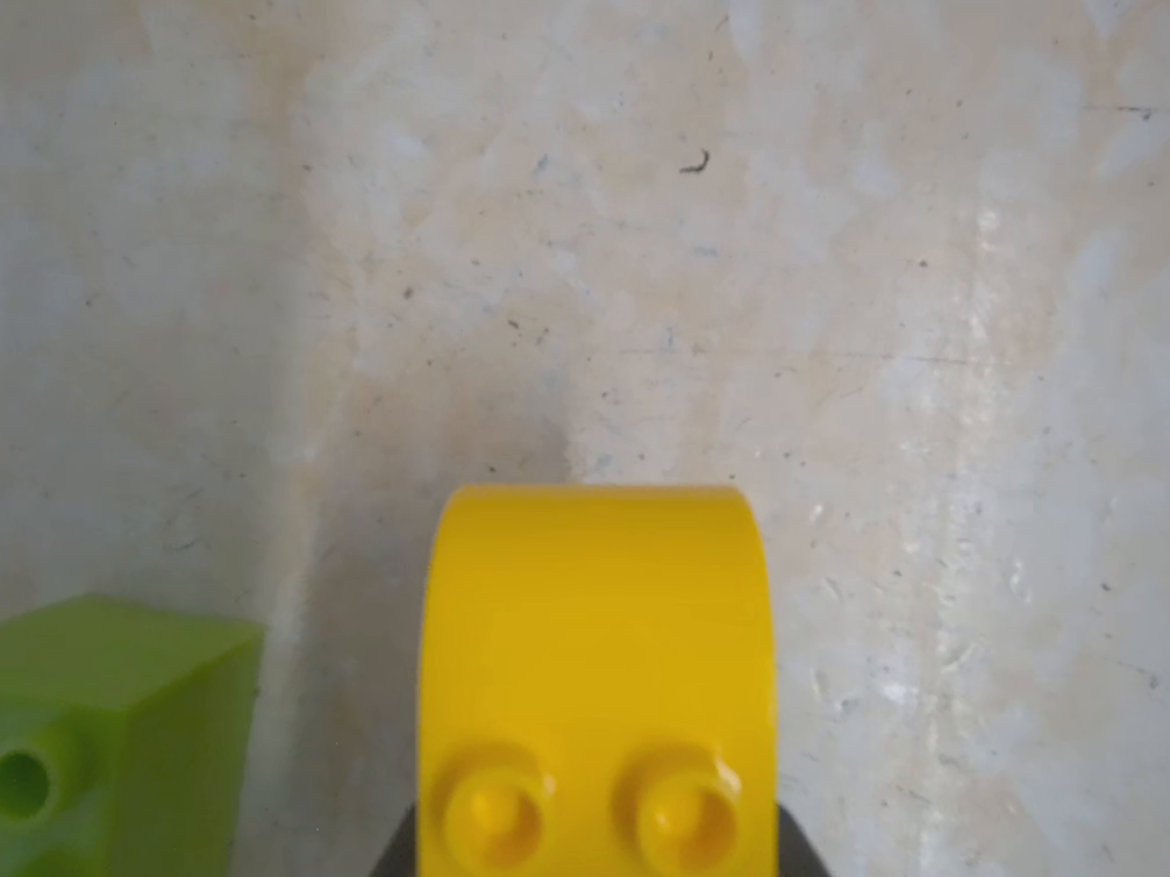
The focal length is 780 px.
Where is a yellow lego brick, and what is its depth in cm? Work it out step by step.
Position in the image: (599, 615)
Endpoints: (420, 763), (773, 763)
Apparent size = 773 - 420 = 353 px
True size: about 2.9 cm
Depth = focal length * true size / apparent size = 780 * 2.9 / 353 = 6.4 cm
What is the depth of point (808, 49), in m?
0.126
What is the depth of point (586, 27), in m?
0.126
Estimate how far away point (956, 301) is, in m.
0.125
